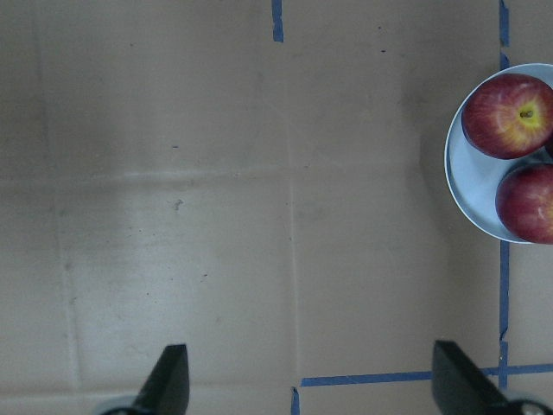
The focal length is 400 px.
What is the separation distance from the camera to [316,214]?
0.429 metres

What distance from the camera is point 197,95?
1.365 feet

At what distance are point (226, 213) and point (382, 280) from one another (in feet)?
0.605

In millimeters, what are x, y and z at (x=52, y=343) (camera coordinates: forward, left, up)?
(438, 253, -153)

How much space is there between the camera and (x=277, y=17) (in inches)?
16.13

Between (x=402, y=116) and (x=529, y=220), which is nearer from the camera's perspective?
(x=529, y=220)

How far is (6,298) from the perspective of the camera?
433mm

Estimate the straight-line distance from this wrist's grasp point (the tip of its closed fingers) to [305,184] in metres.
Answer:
0.279

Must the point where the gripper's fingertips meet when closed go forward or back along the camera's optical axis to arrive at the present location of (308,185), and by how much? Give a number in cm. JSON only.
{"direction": "forward", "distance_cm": 26.6}

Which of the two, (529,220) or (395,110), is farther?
(395,110)

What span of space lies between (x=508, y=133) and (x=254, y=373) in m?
0.353

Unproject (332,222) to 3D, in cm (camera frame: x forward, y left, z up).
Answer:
(43.0, -5.4, -1.9)

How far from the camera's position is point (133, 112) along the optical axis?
1.367ft

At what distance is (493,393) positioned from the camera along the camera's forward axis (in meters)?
0.111

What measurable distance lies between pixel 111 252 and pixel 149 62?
0.204 m

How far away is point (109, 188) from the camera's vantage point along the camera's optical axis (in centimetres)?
42.3

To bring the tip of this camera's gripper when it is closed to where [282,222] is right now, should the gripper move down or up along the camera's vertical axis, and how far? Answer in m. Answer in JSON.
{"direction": "up", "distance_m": 0.041}

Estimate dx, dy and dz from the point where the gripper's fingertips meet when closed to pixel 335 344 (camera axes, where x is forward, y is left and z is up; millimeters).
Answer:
(283, -49, -95)

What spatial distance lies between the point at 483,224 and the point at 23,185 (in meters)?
0.485

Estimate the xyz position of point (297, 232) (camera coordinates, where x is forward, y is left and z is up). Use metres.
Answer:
(0.431, -0.017, -0.030)

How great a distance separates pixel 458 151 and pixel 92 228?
39.6 cm

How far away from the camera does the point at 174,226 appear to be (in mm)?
428

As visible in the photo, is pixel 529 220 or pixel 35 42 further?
pixel 35 42

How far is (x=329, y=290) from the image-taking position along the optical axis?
1.434 feet

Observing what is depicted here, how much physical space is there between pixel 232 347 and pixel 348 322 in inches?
5.19
